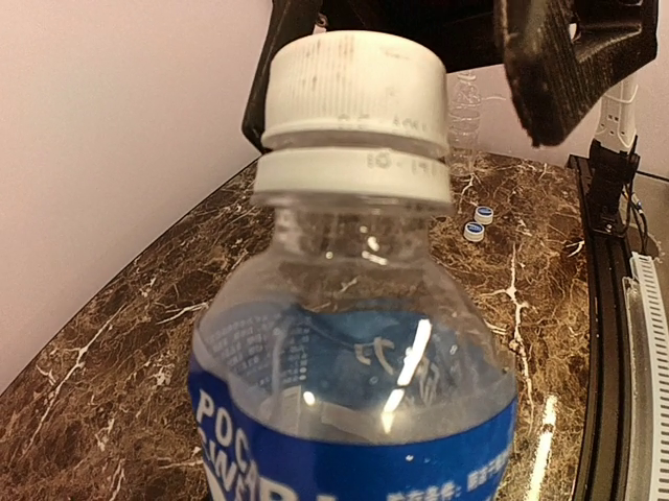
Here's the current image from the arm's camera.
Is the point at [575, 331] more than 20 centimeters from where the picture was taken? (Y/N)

Y.

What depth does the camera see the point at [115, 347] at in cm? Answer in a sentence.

I'd say 43.1 centimeters.

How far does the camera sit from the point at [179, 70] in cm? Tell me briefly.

Depth: 60.3 centimeters.

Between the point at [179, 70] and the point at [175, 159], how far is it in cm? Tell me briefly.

About 18.0 centimeters, straight-line.

